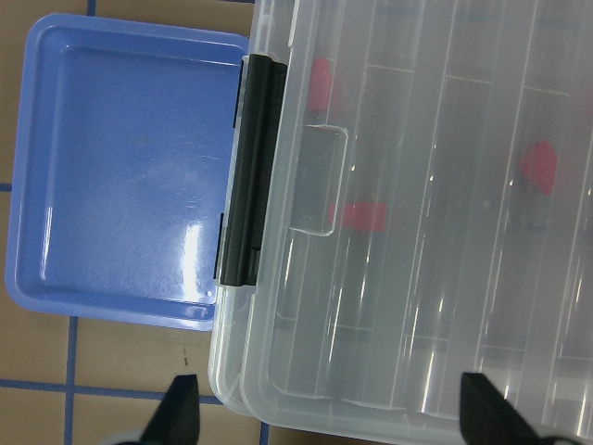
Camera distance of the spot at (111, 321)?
Approx. 20.1 in.
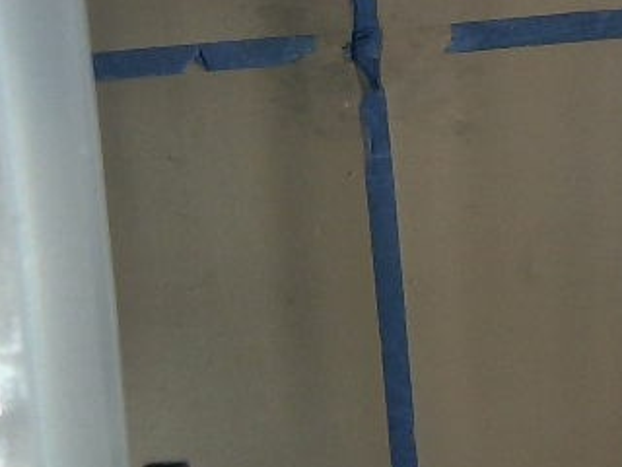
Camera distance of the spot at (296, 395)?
Approx. 13.8 in.
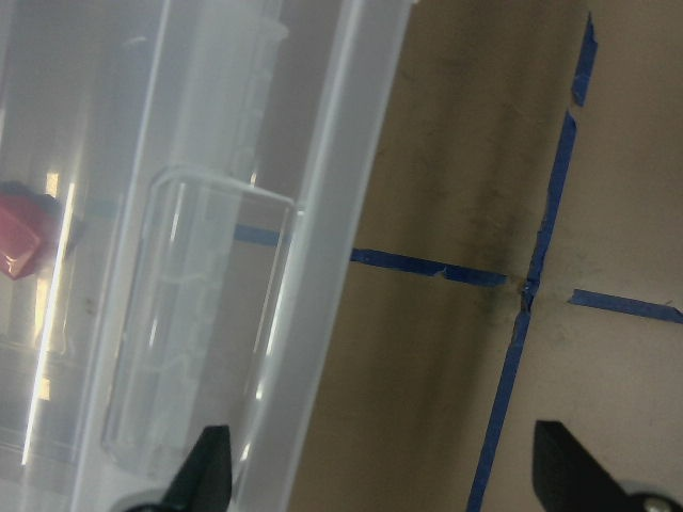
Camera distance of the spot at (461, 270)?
Approx. 12.8 in.
